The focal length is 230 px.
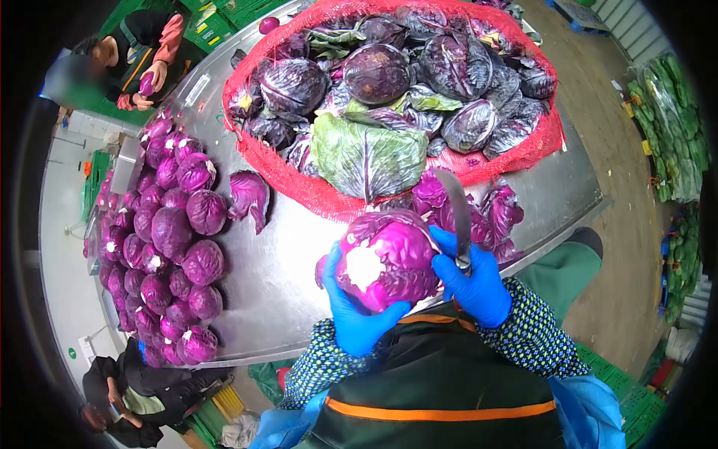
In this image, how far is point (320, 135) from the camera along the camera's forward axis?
1.184 feet

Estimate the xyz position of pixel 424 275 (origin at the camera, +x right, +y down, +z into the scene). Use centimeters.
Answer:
(5.6, 5.3, 21.9)

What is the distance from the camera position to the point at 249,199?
53.8 centimetres

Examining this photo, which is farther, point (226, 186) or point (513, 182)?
point (226, 186)

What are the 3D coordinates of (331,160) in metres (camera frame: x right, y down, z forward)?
(-0.062, -0.104, 0.372)

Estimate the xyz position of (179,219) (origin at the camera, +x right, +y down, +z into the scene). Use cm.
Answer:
(-45.1, -0.6, 41.1)

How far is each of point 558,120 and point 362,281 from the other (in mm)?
586

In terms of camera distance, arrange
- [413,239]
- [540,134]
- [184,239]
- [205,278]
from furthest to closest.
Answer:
[205,278] → [184,239] → [540,134] → [413,239]

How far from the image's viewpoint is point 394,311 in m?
0.22

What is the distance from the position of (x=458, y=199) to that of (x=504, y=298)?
0.480ft

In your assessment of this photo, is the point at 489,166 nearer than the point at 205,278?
Yes

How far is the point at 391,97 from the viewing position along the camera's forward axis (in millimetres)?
349

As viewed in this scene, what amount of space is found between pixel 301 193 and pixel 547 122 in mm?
542

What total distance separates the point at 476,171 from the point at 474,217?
0.10 meters

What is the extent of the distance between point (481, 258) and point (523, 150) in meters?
0.26

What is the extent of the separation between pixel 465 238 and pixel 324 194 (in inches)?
11.61

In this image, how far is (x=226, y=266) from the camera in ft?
1.81

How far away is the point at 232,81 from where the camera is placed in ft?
1.09

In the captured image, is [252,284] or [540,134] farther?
[252,284]

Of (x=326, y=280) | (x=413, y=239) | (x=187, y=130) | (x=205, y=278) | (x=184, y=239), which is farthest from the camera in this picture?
(x=187, y=130)

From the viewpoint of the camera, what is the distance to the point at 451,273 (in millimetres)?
217

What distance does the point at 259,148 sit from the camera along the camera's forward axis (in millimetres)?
396

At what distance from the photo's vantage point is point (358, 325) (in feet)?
0.80
